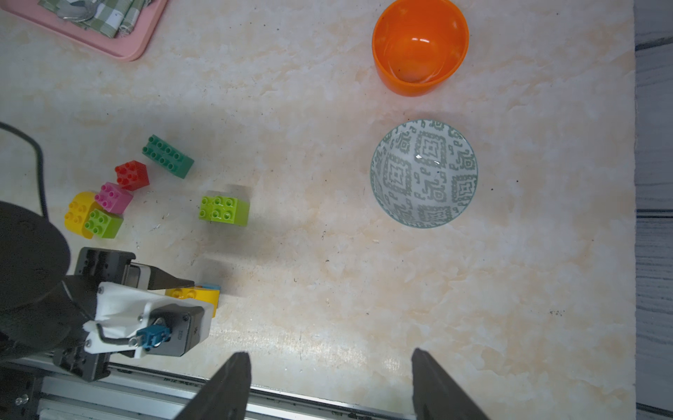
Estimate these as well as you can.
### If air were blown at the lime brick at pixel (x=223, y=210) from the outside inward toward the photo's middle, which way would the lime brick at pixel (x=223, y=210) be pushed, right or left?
right

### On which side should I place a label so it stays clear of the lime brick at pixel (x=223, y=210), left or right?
right

